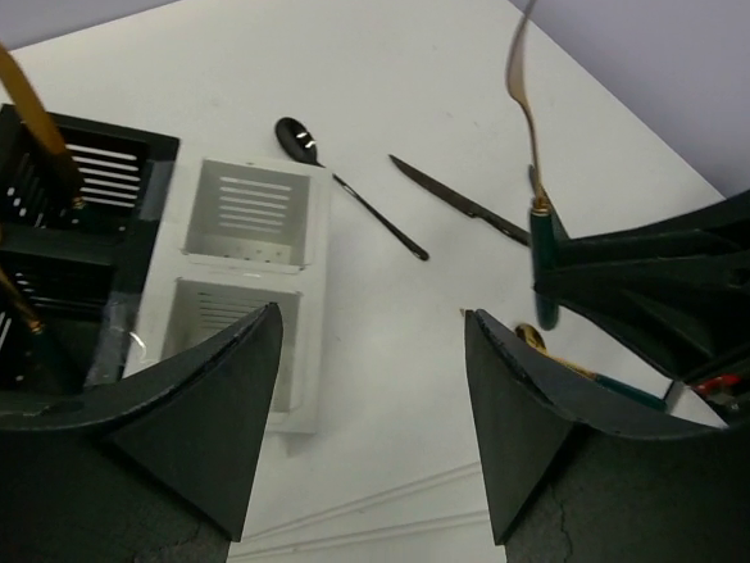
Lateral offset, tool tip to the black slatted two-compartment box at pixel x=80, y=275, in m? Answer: Estimate: 0.184 m to the left.
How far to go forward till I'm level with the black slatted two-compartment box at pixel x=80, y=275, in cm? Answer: 10.1 cm.
